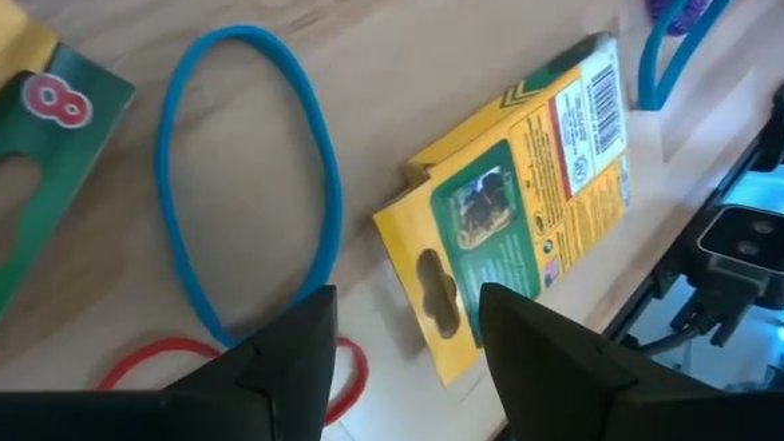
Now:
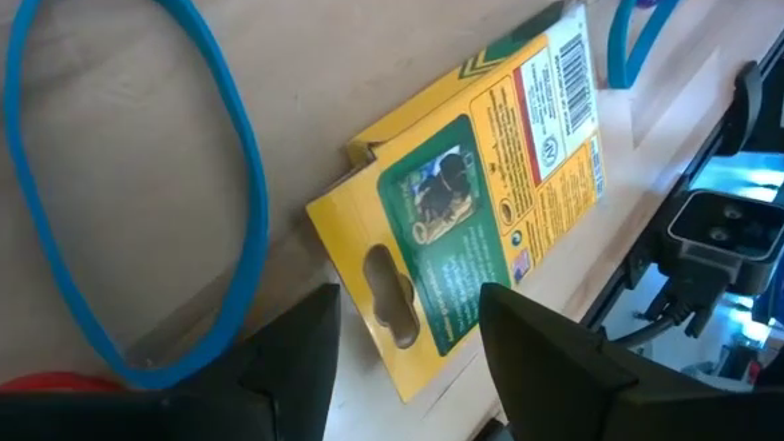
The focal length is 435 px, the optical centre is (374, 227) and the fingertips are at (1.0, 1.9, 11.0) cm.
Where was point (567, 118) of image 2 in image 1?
[597, 139]
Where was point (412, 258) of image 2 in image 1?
[456, 261]
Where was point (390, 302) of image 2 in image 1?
[436, 298]
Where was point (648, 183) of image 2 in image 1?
[679, 197]
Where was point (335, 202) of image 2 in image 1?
[395, 213]
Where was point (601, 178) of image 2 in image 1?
[629, 193]
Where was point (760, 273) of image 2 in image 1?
out of view
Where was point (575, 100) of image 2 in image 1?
[605, 124]
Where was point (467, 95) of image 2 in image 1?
[507, 122]
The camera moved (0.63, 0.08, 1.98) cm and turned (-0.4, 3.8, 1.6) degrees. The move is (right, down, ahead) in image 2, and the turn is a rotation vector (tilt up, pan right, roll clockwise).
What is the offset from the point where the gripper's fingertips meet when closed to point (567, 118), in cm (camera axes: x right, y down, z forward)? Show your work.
Match in image 1: (597, 139)
Lens distortion: small
Without the rotation = (597, 139) rotated by (0.4, -3.8, -1.6) degrees = (560, 133)
Parallax in y = 133 - 118 = 15 px
Pixels from centre = 133 - 227 = -94 px
Depth = (focal length * move down - pixels from centre * move ahead) / parallax = (435 * 0.08 - (-94) * 1.98) / 15 = (34.8 - (-186.12)) / 15 = 220.92 / 15 = 14.7 cm
Right of the camera = (x - centre x) * depth / focal length = (567 - 374) * 14.7 / 435 = 6.5 cm
Down from the camera = (y - centre y) * depth / focal length = (118 - 227) * 14.7 / 435 = -3.7 cm
From the fingertips = (right, down, depth) - fingertips = (6.5, -3.7, 14.7) - (1.0, 1.9, 11.0) = (5.5, -5.6, 3.7) cm
Between the fingers? no
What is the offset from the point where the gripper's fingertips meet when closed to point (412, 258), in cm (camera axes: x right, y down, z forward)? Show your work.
Match in image 1: (456, 261)
Lens distortion: small
Without the rotation = (456, 261) rotated by (0.4, -3.8, -1.6) degrees = (427, 256)
Parallax in x = 427 - 412 = 15 px
Pixels from centre = 427 - 374 = 53 px
Depth = (focal length * move right - pixels from centre * move ahead) / parallax = (435 * 0.63 - 53 * 1.98) / 15 = (274.05 - 104.94) / 15 = 169.11 / 15 = 11.3 cm
Right of the camera = (x - centre x) * depth / focal length = (412 - 374) * 11.3 / 435 = 1.0 cm
Down from the camera = (y - centre y) * depth / focal length = (258 - 227) * 11.3 / 435 = 0.8 cm
From the fingertips = (right, down, depth) - fingertips = (1.0, 0.8, 11.3) - (1.0, 1.9, 11.0) = (0.0, -1.1, 0.3) cm
Between the fingers? maybe
